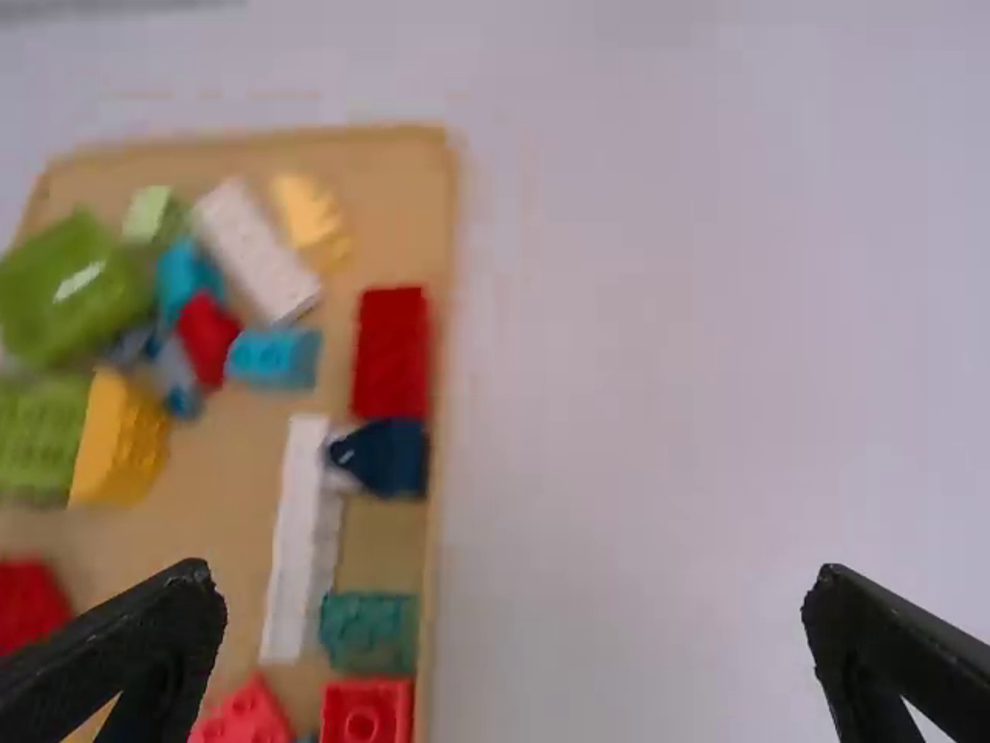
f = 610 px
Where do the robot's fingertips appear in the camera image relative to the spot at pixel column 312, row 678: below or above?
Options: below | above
above
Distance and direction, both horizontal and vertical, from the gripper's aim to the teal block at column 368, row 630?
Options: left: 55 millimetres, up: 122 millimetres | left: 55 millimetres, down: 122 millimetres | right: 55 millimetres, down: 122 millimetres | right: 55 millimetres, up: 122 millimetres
left: 55 millimetres, down: 122 millimetres
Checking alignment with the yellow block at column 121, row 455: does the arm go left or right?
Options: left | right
left
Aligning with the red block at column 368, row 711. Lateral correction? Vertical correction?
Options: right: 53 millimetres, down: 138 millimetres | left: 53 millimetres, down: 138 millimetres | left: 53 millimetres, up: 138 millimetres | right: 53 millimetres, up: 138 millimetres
left: 53 millimetres, down: 138 millimetres
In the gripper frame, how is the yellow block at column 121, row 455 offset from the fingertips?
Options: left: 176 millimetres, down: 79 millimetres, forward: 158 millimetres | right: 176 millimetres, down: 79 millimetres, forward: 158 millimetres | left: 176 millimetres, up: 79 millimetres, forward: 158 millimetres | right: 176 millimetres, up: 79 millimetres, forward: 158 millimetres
left: 176 millimetres, down: 79 millimetres, forward: 158 millimetres
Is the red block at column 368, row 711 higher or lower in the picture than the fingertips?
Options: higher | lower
lower
